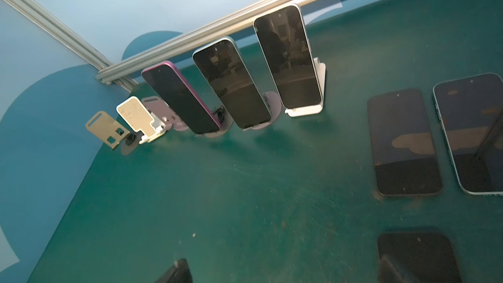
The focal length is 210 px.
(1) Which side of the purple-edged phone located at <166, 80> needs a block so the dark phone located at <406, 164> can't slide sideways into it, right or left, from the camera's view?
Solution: right
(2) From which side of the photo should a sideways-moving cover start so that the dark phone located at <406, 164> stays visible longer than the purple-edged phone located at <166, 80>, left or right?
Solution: left
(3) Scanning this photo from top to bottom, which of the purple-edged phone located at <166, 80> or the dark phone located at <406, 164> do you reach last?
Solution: the dark phone
